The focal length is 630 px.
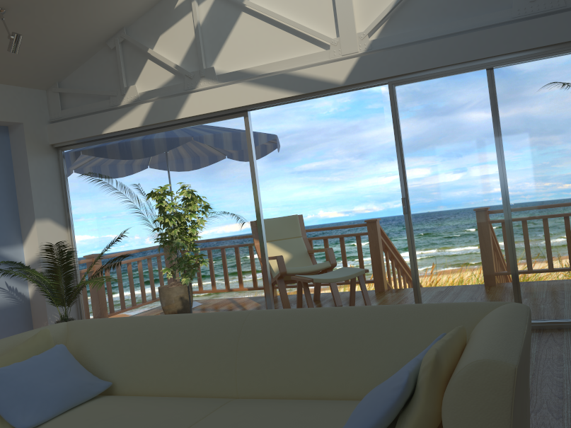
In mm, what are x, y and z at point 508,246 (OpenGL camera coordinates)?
(1640, -239, -4626)

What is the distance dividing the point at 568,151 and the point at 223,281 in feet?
10.00

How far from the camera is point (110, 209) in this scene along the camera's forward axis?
6165mm

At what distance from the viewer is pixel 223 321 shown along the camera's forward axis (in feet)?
9.54

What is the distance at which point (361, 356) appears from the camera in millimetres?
2520

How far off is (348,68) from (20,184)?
337 cm

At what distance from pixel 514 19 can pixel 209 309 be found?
3.51 m

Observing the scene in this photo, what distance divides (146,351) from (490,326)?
5.33ft

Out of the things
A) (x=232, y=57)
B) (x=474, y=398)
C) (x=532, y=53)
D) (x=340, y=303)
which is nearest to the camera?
(x=474, y=398)

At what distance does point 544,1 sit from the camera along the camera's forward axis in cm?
439

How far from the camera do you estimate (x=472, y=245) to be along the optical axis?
15.5 feet

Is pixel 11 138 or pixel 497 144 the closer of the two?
pixel 497 144

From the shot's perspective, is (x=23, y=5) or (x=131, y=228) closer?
(x=23, y=5)

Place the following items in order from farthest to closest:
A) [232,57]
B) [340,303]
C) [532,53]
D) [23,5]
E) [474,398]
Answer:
[340,303] > [232,57] > [23,5] > [532,53] > [474,398]

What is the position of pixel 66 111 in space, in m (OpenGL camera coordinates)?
(-2.18, 1.02, -6.21)

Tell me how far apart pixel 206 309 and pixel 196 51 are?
7.69ft

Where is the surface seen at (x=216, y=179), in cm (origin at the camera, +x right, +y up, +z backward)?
(-62, 31, -565)

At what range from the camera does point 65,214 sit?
251 inches

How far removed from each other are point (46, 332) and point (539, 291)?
11.0 ft

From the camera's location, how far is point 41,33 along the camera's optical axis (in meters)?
5.35

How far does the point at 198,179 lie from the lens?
226 inches

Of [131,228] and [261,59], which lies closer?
[261,59]

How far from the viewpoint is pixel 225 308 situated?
5.71 meters
